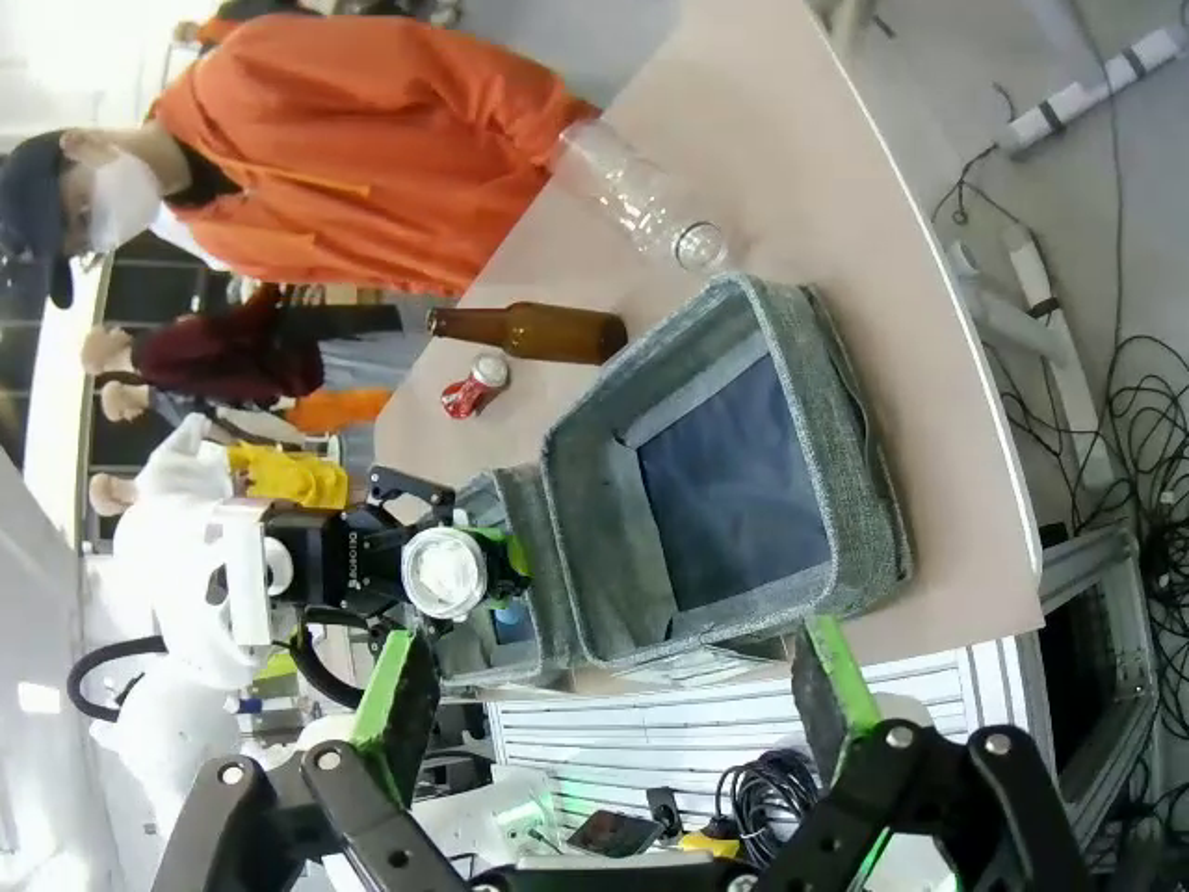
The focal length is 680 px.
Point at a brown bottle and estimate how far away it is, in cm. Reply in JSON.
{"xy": [550, 333], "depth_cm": 60.9}
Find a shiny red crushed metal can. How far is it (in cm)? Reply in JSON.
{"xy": [469, 394], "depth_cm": 88.5}
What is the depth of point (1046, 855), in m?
0.063
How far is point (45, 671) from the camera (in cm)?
310.7
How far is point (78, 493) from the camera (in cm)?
417.1
